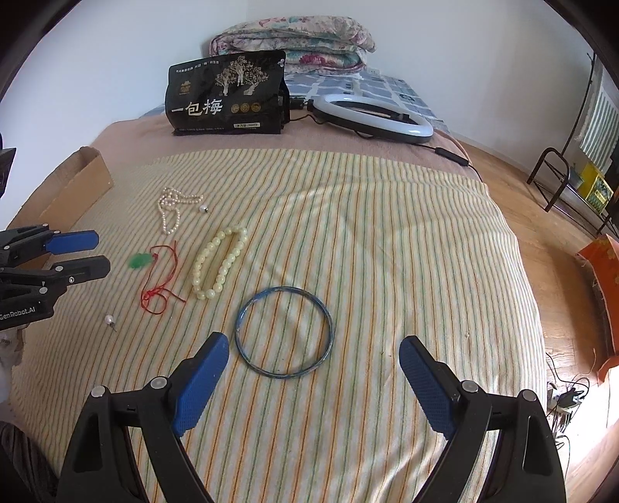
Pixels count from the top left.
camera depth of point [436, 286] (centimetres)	19.3
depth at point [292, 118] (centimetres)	39.7
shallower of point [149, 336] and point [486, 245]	point [149, 336]
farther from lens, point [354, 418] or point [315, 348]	point [315, 348]
